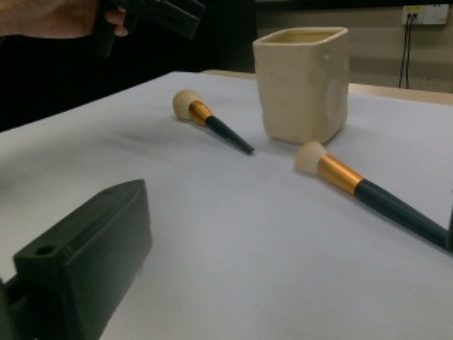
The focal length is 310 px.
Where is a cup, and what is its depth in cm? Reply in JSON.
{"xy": [302, 53], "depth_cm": 27.8}
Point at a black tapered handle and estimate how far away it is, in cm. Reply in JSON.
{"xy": [371, 194], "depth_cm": 23.7}
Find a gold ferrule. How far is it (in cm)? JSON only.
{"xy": [333, 172], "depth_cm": 26.6}
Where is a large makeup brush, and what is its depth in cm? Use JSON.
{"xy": [191, 109], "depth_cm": 42.0}
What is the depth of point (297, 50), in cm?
27.8
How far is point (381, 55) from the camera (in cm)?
144.6
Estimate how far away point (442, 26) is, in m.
1.259
